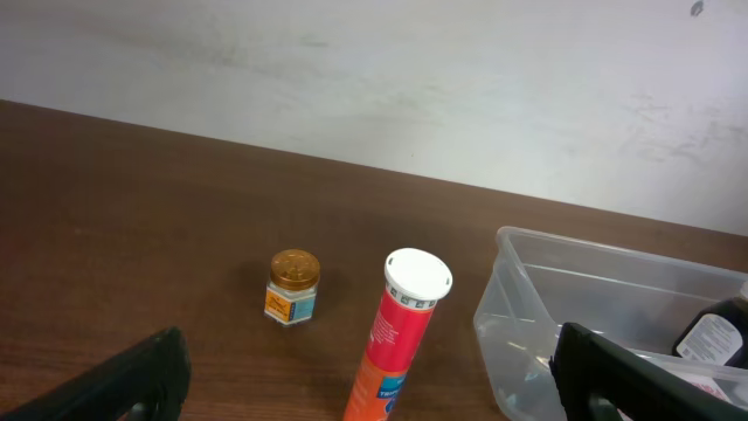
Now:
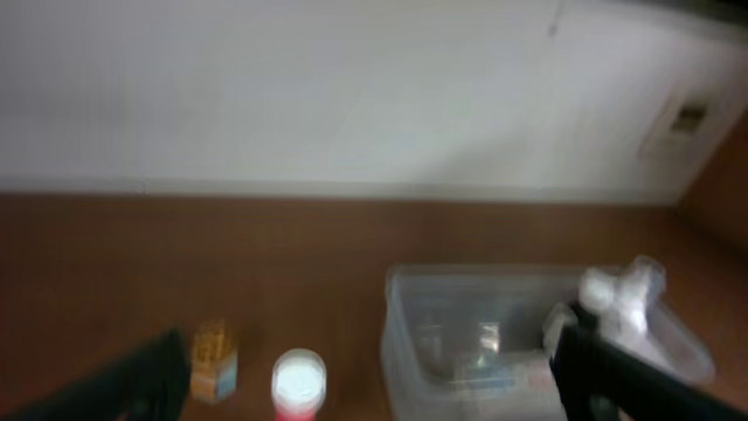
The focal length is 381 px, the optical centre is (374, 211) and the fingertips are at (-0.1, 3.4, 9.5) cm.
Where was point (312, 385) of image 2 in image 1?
[437, 277]
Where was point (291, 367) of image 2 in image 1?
[409, 254]
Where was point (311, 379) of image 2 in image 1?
[435, 271]
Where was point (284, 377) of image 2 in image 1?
[400, 263]
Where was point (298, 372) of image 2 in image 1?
[419, 261]
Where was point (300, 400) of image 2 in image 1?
[420, 294]
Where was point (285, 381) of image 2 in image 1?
[401, 269]
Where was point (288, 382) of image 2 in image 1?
[405, 271]
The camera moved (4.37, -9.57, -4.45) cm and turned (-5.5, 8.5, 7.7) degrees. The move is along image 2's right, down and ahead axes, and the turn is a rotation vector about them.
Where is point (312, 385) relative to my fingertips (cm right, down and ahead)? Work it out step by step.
In image 1: (437, 277)
Lens distortion: small
Without the rotation = (437, 277) rotated by (5.5, -8.5, -7.7) degrees = (385, 234)
Shift in y = 234 - 385 = -151 px
Pixels from centre = 234 - 211 = 23 px
Depth = (focal length * move down - pixels from centre * move ahead) / shift = (381 * (-9.57) - 23 * (-4.45)) / (-151) = (-3646.17 - (-102.35)) / (-151) = -3543.82 / (-151) = 23.5 cm
Right of the camera = (x - centre x) * depth / focal length = (312 - 374) * 23.5 / 381 = -3.8 cm
Down from the camera = (y - centre y) * depth / focal length = (385 - 211) * 23.5 / 381 = 10.7 cm
Offset = (right, down, depth) - fingertips = (-3.8, 10.7, 23.5) - (-0.1, 3.4, 9.5) = (-3.7, 7.3, 14.0) cm
Is that point where the fingertips would close? no
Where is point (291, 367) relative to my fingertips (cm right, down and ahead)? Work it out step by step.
In image 1: (409, 254)
Lens distortion: small
Without the rotation = (409, 254) rotated by (5.5, -8.5, -7.7) degrees = (355, 216)
Shift in y = 216 - 367 = -151 px
Pixels from centre = 216 - 211 = 5 px
Depth = (focal length * move down - pixels from centre * move ahead) / shift = (381 * (-9.57) - 5 * (-4.45)) / (-151) = (-3646.17 - (-22.25)) / (-151) = -3623.92 / (-151) = 24.0 cm
Right of the camera = (x - centre x) * depth / focal length = (291 - 374) * 24.0 / 381 = -5.2 cm
Down from the camera = (y - centre y) * depth / focal length = (367 - 211) * 24.0 / 381 = 9.8 cm
Offset = (right, down, depth) - fingertips = (-5.2, 9.8, 24.0) - (-0.1, 3.4, 9.5) = (-5.1, 6.4, 14.5) cm
Is that point where the fingertips would close? no
